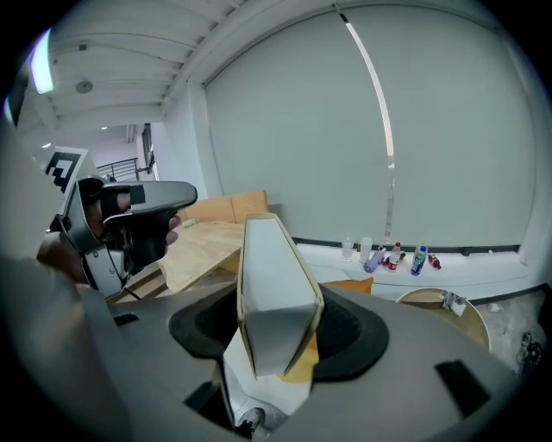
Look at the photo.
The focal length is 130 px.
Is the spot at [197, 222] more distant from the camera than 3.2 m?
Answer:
no
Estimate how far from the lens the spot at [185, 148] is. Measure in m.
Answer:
1.412 m
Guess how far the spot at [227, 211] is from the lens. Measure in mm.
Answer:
1264 mm
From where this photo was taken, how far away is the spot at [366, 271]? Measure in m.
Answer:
0.779 m
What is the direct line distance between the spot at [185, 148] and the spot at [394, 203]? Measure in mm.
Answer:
2337 mm
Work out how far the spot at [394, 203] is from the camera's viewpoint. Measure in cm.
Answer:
72.7 cm
